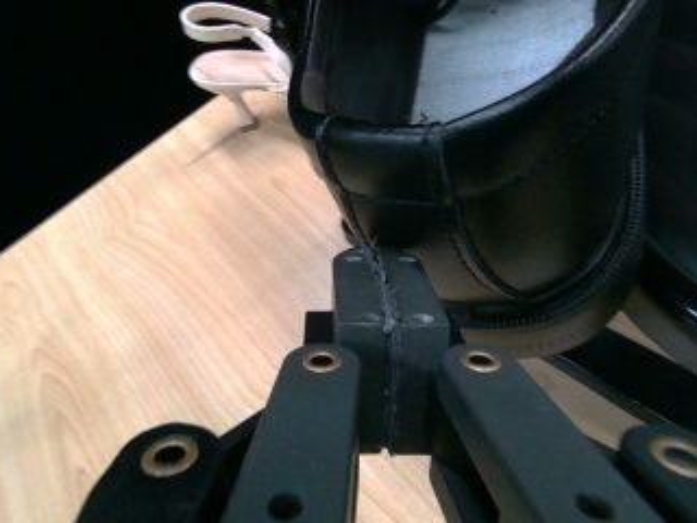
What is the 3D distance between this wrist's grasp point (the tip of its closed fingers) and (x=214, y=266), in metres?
0.26

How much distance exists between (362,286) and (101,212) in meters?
0.41

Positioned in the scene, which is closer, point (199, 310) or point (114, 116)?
point (199, 310)

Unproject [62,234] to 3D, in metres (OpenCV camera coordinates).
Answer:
(-0.263, -0.025, 0.424)

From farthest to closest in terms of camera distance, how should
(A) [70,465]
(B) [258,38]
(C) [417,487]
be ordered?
(B) [258,38] → (A) [70,465] → (C) [417,487]

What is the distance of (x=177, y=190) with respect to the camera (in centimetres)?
41.4

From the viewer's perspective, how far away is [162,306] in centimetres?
33.7

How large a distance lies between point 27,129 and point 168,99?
0.990 feet

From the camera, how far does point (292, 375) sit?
70 millimetres

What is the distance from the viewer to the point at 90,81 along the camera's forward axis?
94.3 cm

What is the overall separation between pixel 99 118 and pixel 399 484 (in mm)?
1026

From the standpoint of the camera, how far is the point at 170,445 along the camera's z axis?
0.06 metres

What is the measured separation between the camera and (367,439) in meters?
0.09

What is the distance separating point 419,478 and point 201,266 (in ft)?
0.70

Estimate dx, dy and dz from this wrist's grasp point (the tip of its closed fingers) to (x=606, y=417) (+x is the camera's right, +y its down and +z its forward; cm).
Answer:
(11.4, 6.4, 10.9)

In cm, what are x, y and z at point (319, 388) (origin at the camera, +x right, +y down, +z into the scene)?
(-0.4, 1.8, 6.8)

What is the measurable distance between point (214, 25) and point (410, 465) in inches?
14.00

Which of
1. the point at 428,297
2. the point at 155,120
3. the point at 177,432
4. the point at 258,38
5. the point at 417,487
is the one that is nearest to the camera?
the point at 177,432

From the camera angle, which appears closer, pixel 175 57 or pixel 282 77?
pixel 282 77

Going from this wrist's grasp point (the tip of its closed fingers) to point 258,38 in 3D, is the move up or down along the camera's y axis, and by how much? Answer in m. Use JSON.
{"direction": "up", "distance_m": 0.187}

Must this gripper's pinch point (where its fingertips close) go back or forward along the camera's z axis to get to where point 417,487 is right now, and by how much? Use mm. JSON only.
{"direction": "forward", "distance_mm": 112}

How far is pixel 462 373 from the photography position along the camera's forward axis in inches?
2.83

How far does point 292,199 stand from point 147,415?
0.599ft

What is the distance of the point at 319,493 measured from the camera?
0.165 ft

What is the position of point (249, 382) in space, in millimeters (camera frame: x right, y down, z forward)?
(-60, 73, 282)

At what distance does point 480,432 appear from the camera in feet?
0.20

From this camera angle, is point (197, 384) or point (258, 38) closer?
point (197, 384)
